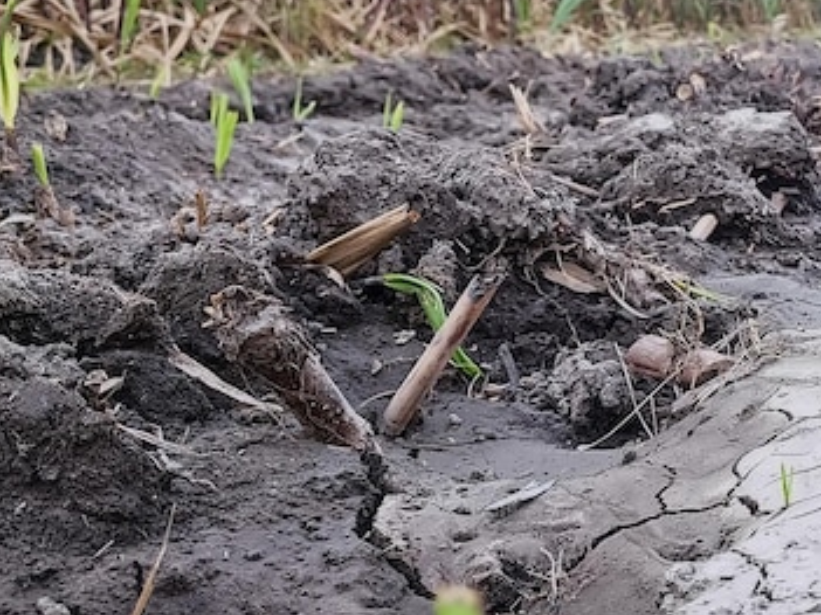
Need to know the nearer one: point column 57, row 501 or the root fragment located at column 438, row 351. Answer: Point column 57, row 501.
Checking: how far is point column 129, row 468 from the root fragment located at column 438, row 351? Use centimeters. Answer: Approx. 18.7cm.
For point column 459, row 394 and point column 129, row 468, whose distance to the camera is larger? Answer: Point column 459, row 394.
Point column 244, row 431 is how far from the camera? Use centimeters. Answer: Approx. 93.9cm.
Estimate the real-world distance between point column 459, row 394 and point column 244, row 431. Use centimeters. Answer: Approx. 14.4cm.
